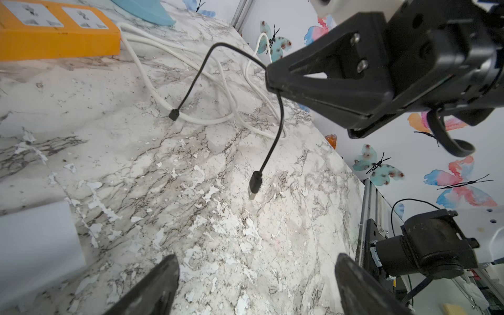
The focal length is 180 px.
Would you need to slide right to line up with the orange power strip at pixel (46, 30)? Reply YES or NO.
NO

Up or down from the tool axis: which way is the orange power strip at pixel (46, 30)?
up

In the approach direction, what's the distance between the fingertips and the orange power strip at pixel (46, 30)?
~16.8 cm

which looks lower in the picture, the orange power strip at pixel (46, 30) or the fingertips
the fingertips

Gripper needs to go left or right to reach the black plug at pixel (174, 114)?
left

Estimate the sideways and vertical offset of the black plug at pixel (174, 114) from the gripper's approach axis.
left: 11.8 cm, up: 2.7 cm

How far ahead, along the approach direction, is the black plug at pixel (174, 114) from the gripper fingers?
~19.9 cm

